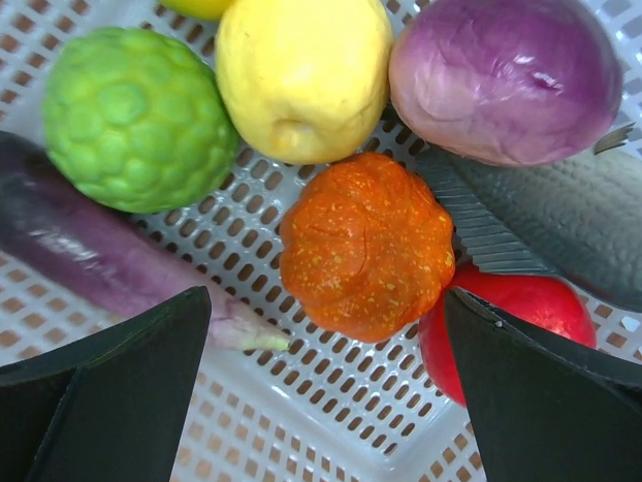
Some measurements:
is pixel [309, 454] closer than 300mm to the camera yes
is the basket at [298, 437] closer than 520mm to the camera yes
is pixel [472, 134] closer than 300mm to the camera yes
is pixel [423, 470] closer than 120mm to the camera no
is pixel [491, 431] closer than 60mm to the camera no
